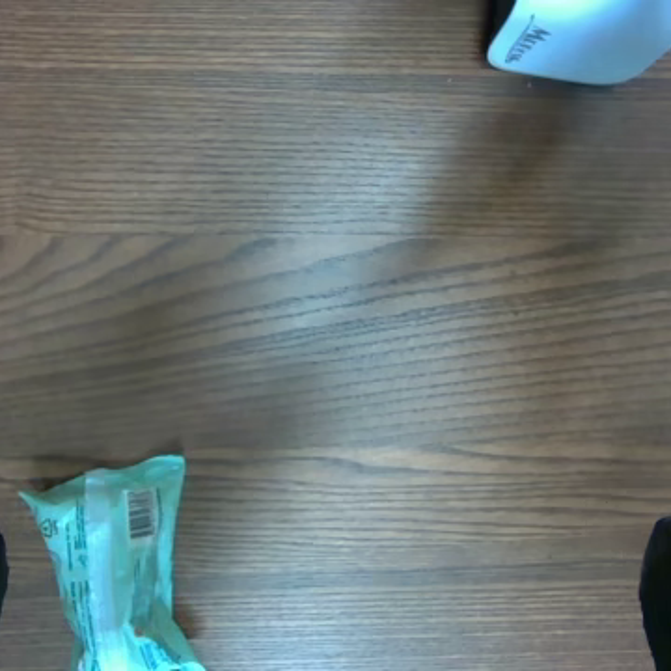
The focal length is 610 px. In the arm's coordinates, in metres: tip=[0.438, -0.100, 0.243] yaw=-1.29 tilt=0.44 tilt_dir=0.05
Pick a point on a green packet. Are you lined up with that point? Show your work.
Green packet: pixel (103, 513)
Going straight down, the gripper lands at: (266, 384)
Offset right in the picture ≈ -0.084 m
Offset up in the picture ≈ -0.063 m
Picture right, in the arm's axes = (cos(yaw), sin(yaw)) = (cos(-1.29), sin(-1.29)) = (0.277, -0.961)
Picture up, in the arm's axes = (-sin(yaw), cos(yaw)) = (0.961, 0.277)
Move = offset right * picture right + offset up * picture up = -0.084 * (0.277, -0.961) + (-0.063) * (0.961, 0.277) = (-0.084, 0.063) m
New position = tip + move = (0.438, -0.100) + (-0.084, 0.063) = (0.354, -0.037) m
Length of the move = sqrt((-0.084)^2 + 0.063^2) = 0.105 m
Lined up (within 0.02 m)? 0.105 >= 0.02, so no
